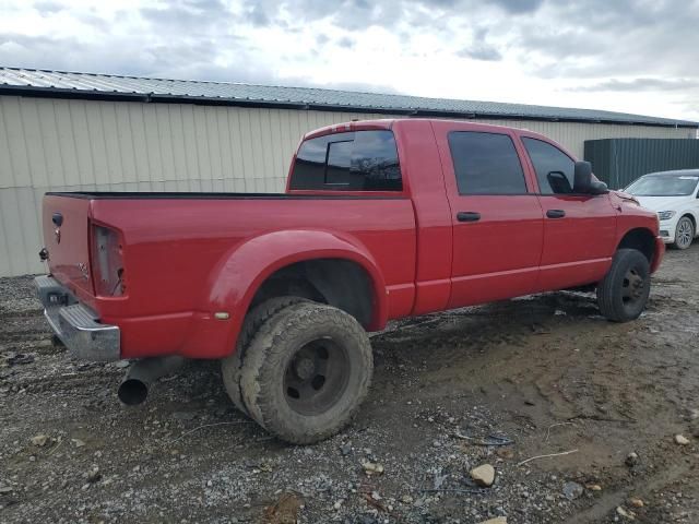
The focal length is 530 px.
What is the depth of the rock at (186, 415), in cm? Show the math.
Edges: (172, 414), (196, 415)
Physical size ≈ 15.9 cm
Size in pixels = √((196 - 172)² + (415 - 414)²) = 24 px
Distance = focal length × physical size / size in pixels = 530 × 15.9 / 24 = 351.1 cm
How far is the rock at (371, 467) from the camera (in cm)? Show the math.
Edges: (362, 467), (383, 468)
Physical size ≈ 12.0 cm
Size in pixels = √((383 - 362)² + (468 - 467)²) = 21 px
Distance = focal length × physical size / size in pixels = 530 × 12.0 / 21 = 302.9 cm
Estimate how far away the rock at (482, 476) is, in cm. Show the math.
Edges: (469, 475), (495, 475)
Physical size ≈ 13.6 cm
Size in pixels = 495 - 469 = 26 px
Distance = focal length × physical size / size in pixels = 530 × 13.6 / 26 = 277.2 cm
